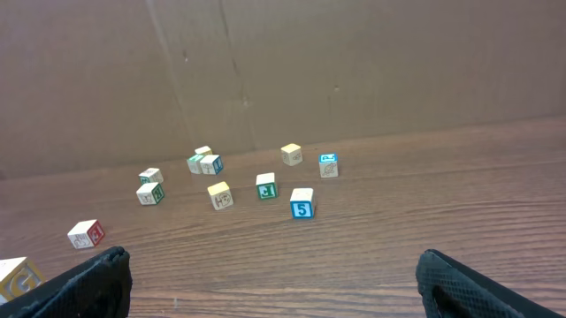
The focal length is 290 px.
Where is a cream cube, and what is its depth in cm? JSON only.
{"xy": [218, 190], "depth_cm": 45.5}
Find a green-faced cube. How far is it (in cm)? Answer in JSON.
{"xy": [266, 185], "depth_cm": 45.4}
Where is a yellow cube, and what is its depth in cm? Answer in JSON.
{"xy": [22, 277], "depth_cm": 22.6}
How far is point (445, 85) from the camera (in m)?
0.545
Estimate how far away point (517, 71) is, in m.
0.518
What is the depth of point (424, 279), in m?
0.091
